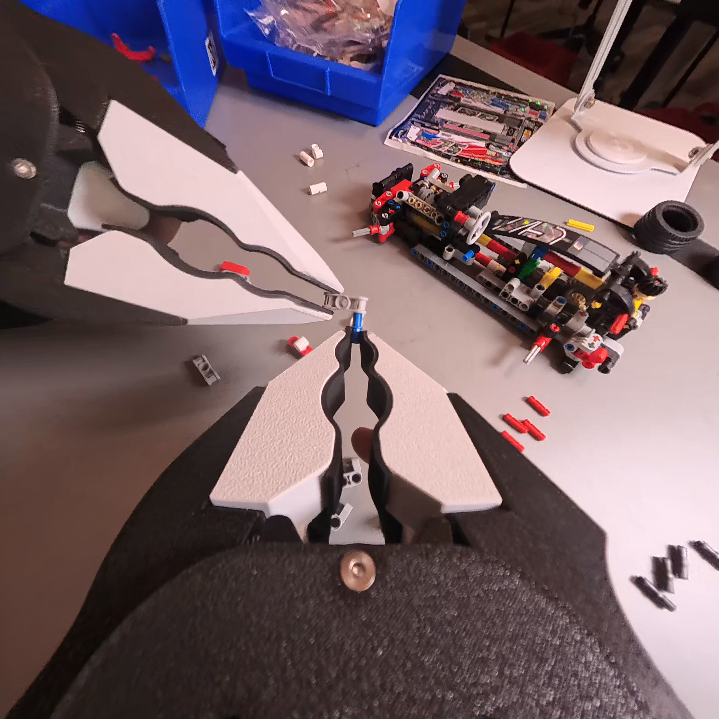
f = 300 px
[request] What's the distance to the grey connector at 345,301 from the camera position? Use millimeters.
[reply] Approximately 148mm.
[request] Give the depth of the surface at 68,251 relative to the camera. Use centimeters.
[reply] Approximately 10.7cm.
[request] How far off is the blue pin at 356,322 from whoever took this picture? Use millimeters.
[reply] Approximately 145mm.
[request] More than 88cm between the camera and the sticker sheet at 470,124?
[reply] No.
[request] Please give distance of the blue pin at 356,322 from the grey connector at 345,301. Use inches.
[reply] Approximately 0.5in.
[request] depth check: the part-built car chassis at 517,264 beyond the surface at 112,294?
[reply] Yes.
